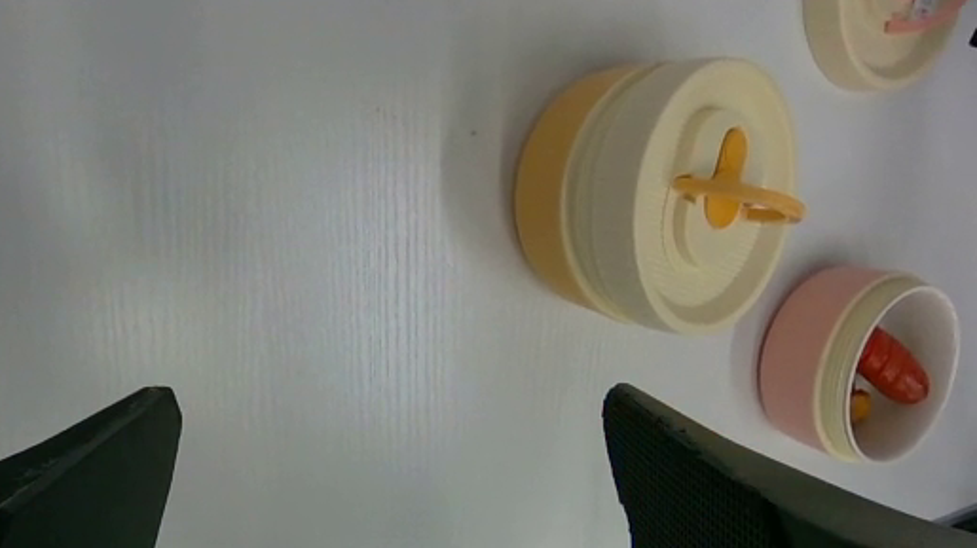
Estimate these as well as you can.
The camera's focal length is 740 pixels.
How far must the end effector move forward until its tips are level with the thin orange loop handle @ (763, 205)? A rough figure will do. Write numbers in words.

One hundred thirty-six millimetres.

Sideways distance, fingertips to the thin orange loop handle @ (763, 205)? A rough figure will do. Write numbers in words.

Right: one hundred forty-seven millimetres.

